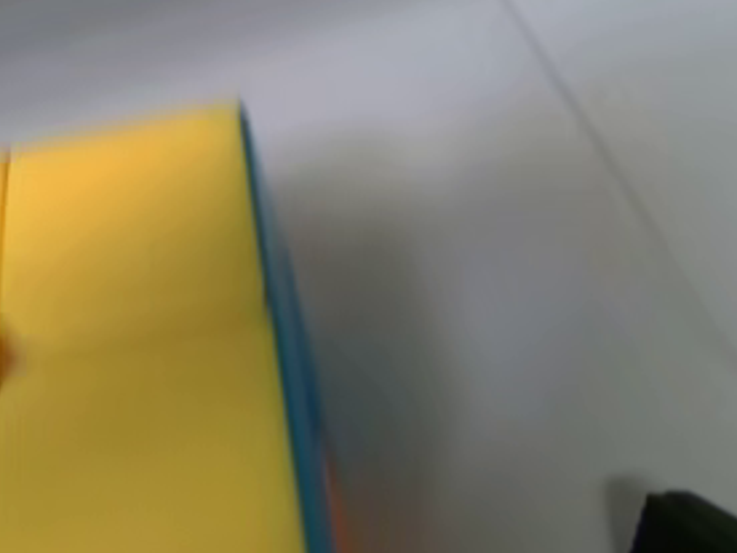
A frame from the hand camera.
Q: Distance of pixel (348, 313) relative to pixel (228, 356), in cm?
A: 6.4 cm.
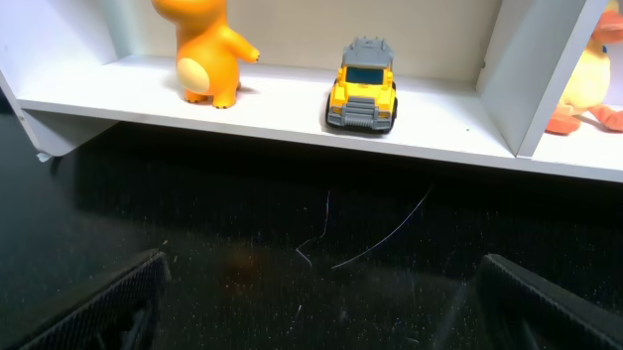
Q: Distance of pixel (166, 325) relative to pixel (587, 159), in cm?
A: 36.0 cm.
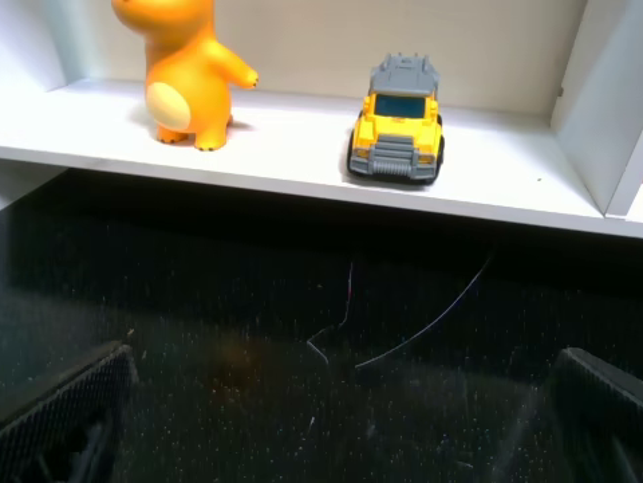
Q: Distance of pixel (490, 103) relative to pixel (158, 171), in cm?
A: 31.8 cm.
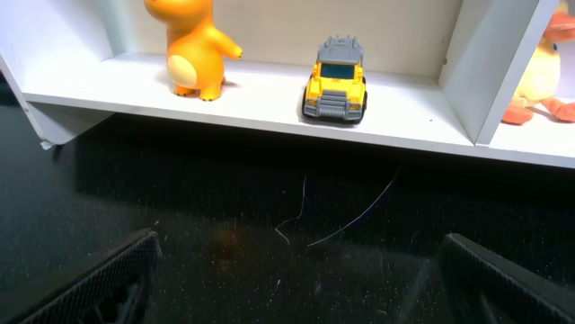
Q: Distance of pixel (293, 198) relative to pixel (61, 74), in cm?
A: 37.2 cm.
